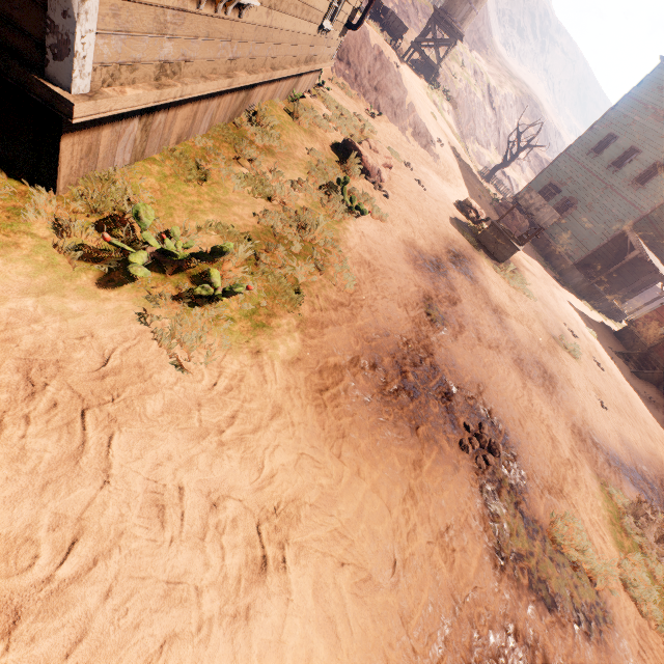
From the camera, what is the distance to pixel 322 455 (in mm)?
3018

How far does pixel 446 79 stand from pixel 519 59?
59397mm

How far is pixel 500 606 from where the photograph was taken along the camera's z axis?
3186 millimetres

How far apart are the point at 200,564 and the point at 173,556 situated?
17 cm

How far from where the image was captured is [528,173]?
55.4 m

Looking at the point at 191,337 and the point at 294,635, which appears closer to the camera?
the point at 294,635

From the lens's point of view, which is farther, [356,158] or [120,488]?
[356,158]

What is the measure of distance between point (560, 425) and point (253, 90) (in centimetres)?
876

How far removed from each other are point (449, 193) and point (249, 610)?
16.9 metres

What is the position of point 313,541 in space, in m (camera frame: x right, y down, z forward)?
(-0.14, 1.59, 2.52)

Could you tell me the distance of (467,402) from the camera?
5090 mm

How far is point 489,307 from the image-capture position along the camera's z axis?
28.5 ft

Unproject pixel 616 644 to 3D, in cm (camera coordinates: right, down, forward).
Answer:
(328, 360, 382)

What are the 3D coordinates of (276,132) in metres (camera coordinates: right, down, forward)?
(-1.10, -3.95, 6.57)

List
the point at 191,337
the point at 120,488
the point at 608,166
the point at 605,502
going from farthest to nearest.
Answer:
the point at 608,166
the point at 605,502
the point at 191,337
the point at 120,488

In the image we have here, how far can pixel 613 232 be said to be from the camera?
19.5m

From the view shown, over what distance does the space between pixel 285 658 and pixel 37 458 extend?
74.0 inches

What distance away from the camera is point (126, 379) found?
7.94 feet

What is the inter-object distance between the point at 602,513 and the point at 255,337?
6293 millimetres

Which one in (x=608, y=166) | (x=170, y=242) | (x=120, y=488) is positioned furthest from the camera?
(x=608, y=166)

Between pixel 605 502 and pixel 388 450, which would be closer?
pixel 388 450

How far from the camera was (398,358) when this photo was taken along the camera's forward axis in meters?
4.73

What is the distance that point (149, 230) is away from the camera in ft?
11.1
